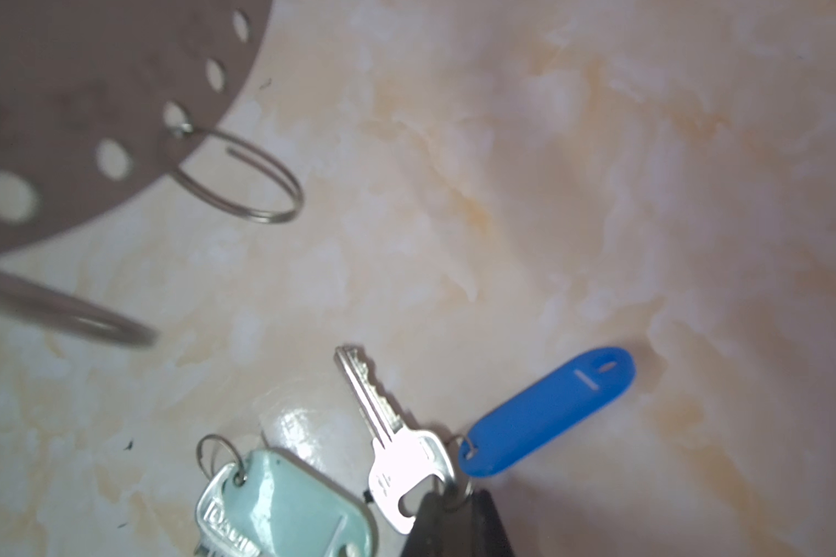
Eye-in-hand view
Estimate the true distance between the mint green tag at x=298, y=519 and the blue tag at x=590, y=380. (Unit: meters) Number only.
0.090

The blue tag at x=590, y=380, length end to end, in meters? Number only.
0.054

What's the camera depth reading for the blue tag at x=590, y=380, in meters? Number only.
0.098

Can you tell how far the mint green tag at x=298, y=519 is from the camera, in meters? Number only.
0.106

